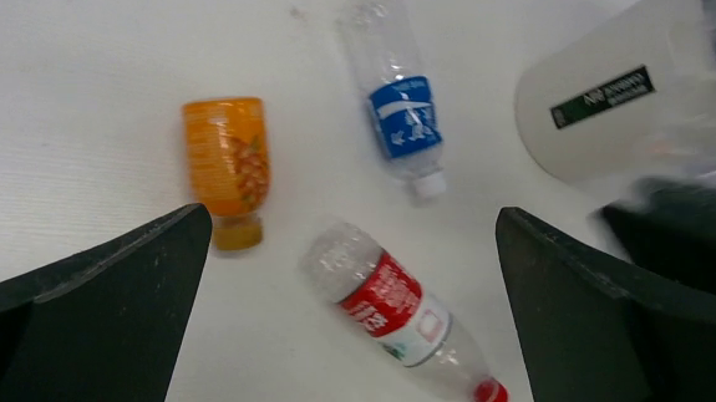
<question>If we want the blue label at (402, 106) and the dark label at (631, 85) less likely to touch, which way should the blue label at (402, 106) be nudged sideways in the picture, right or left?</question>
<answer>Left</answer>
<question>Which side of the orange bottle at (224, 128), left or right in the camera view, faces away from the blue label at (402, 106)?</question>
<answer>Left</answer>
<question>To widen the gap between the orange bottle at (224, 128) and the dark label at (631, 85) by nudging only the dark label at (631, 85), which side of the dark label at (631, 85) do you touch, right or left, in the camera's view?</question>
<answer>Left</answer>
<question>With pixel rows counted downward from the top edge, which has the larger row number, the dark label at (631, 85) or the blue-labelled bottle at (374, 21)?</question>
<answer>The dark label</answer>
